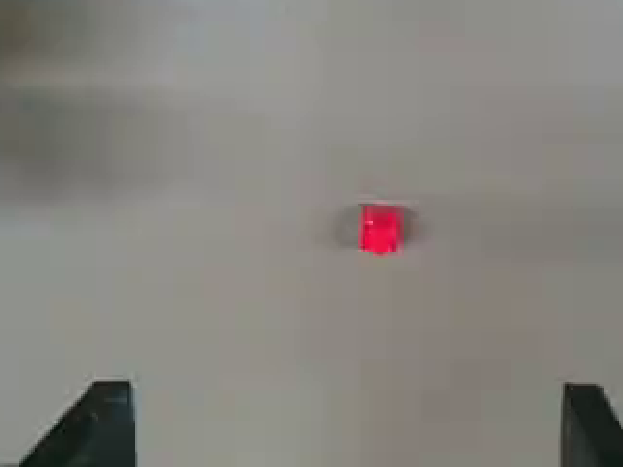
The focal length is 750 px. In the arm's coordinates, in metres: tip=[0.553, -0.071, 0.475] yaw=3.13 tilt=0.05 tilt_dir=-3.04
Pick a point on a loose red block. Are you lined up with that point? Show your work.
Loose red block: at (379, 231)
Spot straight below the gripper: (365, 146)
Error right in the image ~ 0.012 m
Error up in the image ~ -0.064 m
Image right, in the arm's axes = (cos(yaw), sin(yaw)) = (cos(3.13), sin(3.13)) = (-1.000, 0.012)
Image up, in the arm's axes = (-sin(yaw), cos(yaw)) = (-0.012, -1.000)
Move = error right * image right + error up * image up = 0.012 * (-1.000, 0.012) + (-0.064) * (-0.012, -1.000) = (-0.011, 0.064) m
Goal = tip + move = (0.553, -0.071) + (-0.011, 0.064) = (0.542, -0.007) m
Length of the move = sqrt((-0.011)**2 + 0.064**2) = 0.065 m
Lined up (within 0.02 m)? 0.065 >= 0.02, so no
